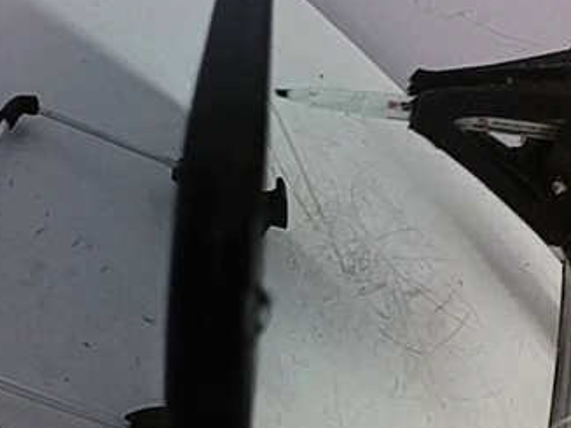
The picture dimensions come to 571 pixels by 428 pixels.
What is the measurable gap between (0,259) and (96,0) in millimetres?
247

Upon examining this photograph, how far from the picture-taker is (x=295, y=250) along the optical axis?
0.368 meters

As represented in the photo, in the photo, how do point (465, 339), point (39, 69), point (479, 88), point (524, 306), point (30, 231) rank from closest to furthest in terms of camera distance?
point (479, 88), point (30, 231), point (39, 69), point (465, 339), point (524, 306)

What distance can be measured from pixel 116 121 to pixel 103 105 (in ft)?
0.043

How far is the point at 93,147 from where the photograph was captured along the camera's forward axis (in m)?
0.316

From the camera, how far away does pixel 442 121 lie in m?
0.209

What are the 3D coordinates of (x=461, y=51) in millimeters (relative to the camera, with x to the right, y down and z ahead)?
(204, -183, 644)

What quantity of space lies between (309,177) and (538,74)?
0.237 m

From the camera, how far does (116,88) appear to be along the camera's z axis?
0.359 metres

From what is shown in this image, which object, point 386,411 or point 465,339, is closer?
point 386,411

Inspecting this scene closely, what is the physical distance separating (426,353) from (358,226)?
0.342 feet

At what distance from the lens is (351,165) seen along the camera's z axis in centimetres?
47.8

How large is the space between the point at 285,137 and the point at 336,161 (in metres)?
0.048

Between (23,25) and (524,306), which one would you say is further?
(524,306)

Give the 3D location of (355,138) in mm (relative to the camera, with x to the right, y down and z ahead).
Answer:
(61, -64, 510)

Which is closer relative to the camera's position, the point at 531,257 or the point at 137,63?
the point at 137,63

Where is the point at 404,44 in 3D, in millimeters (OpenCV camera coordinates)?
(141, -196, 669)

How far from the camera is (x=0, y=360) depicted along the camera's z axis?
213 millimetres

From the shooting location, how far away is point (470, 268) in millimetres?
496

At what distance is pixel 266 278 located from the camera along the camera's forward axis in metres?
0.336

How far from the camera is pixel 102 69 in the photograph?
0.362 meters

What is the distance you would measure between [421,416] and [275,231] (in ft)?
0.483

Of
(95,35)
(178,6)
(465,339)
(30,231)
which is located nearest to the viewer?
(30,231)
